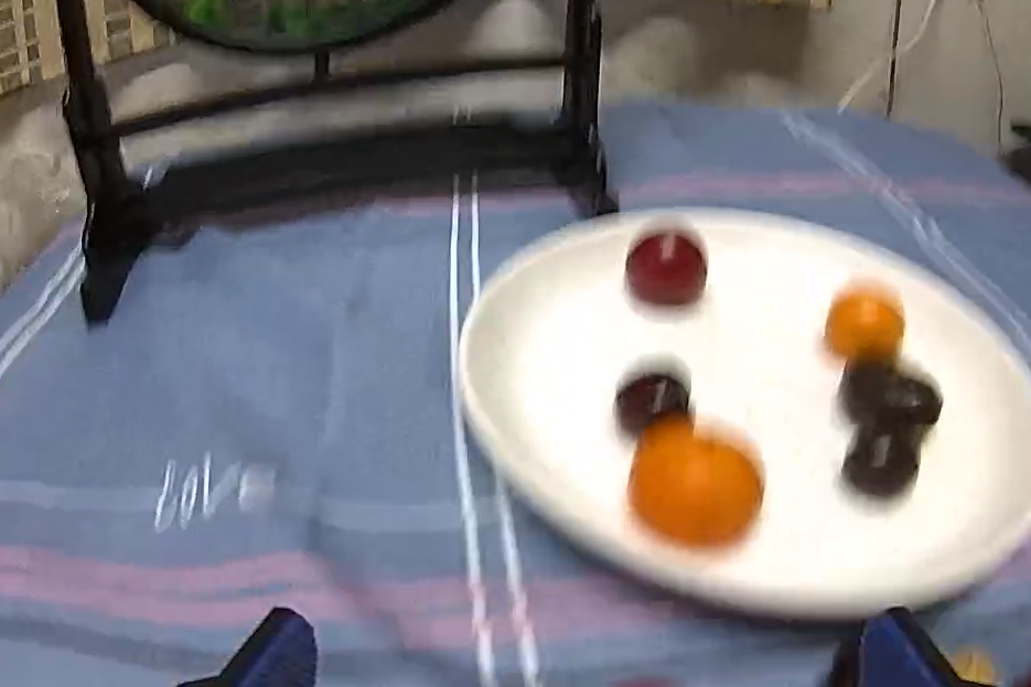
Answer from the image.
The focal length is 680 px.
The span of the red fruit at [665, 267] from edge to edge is 4.0 centimetres.
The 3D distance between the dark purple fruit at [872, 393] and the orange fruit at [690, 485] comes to 10.8 centimetres.
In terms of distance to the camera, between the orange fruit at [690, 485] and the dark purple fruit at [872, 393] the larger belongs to the dark purple fruit.
